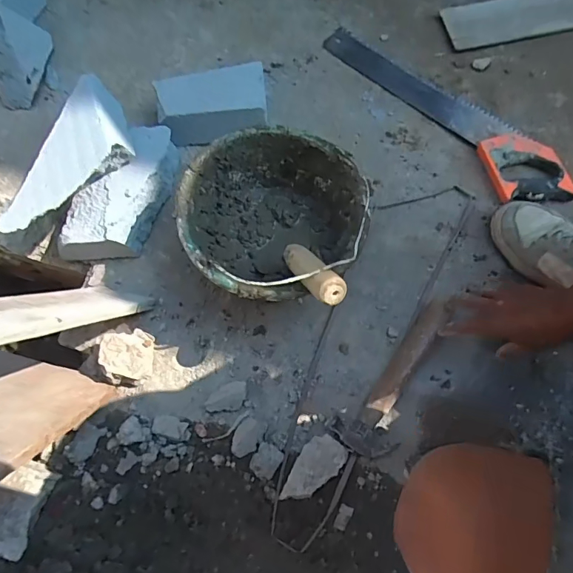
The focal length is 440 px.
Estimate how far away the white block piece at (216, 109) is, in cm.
78.5
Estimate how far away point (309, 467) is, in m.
0.59
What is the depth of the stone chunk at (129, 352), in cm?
65.1
